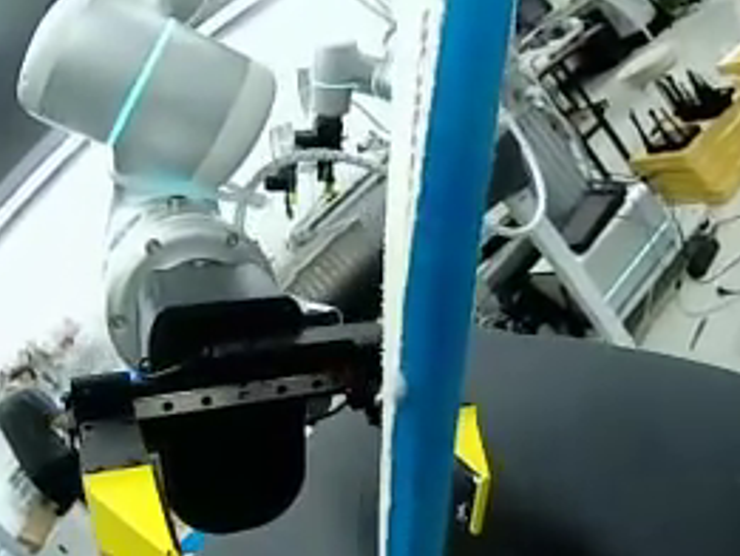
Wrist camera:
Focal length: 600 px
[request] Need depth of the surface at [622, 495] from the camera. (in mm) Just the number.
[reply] 254
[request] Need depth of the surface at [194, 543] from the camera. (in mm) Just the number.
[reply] 1174
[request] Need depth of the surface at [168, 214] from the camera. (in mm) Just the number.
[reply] 336
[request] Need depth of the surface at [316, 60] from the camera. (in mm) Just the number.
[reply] 1364
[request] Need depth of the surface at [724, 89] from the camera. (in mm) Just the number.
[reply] 1938
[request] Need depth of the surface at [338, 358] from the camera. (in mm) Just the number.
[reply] 233
